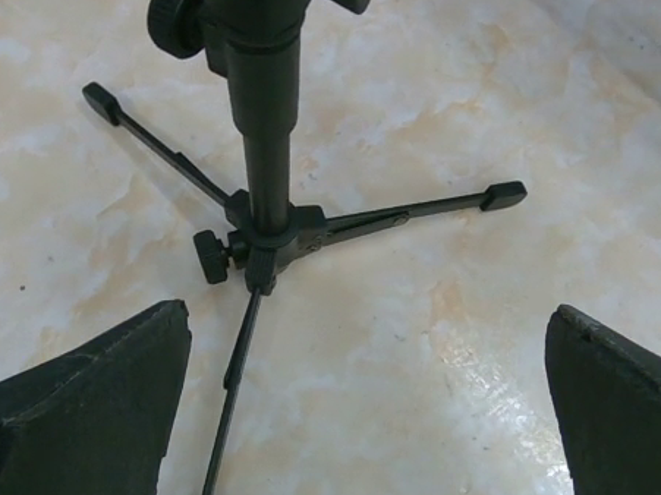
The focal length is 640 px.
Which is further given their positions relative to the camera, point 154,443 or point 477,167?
point 477,167

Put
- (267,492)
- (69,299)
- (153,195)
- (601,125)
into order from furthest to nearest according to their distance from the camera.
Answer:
(601,125), (153,195), (69,299), (267,492)

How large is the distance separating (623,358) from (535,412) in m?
0.178

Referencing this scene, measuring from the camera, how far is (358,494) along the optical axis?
25.3cm

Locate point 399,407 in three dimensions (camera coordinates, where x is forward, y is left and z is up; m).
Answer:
(0.267, -0.029, -0.068)

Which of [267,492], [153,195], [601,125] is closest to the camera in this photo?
[267,492]

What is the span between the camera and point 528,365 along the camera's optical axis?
0.277m

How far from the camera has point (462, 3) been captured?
1.170ft

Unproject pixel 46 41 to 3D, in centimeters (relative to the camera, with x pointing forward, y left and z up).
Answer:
(32.7, 14.5, 10.5)

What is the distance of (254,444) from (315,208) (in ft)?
0.323

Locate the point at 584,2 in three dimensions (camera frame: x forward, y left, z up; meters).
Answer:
(0.364, -0.150, 0.145)

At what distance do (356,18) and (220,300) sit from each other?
0.176 metres

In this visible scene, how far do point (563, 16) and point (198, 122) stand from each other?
21.7 centimetres

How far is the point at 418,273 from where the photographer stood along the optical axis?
11.47 inches

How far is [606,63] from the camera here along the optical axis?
13.68 inches

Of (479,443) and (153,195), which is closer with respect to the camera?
(479,443)

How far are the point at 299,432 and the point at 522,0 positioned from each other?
271mm

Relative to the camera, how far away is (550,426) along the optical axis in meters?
0.268

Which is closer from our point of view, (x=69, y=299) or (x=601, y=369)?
(x=601, y=369)

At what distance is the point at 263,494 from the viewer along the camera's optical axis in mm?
251

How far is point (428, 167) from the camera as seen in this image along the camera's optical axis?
0.313 m

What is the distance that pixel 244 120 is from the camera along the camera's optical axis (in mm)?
171

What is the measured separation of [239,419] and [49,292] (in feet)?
0.325
